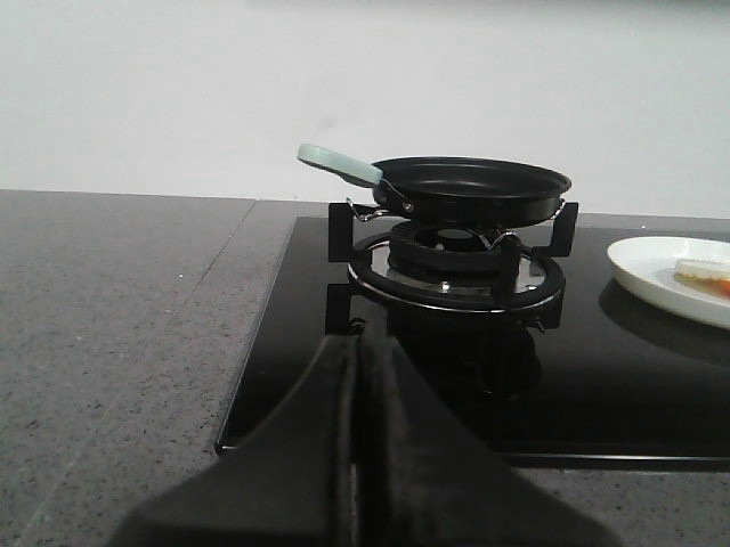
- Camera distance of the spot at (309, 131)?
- 70.1 cm
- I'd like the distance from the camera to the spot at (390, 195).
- 40.7 cm
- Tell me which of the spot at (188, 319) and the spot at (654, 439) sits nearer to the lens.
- The spot at (654, 439)
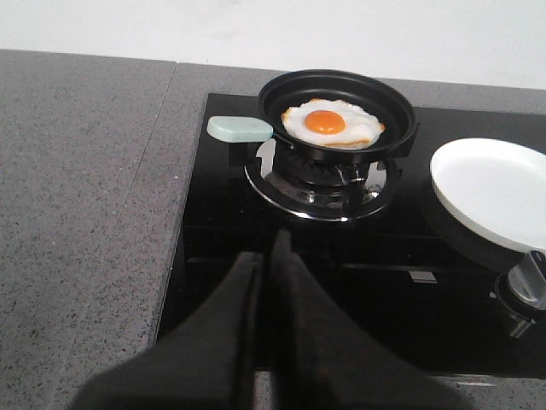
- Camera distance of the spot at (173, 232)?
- 40.2 cm
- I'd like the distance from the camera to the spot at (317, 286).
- 10.0 cm
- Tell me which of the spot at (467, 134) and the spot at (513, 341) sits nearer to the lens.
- The spot at (513, 341)
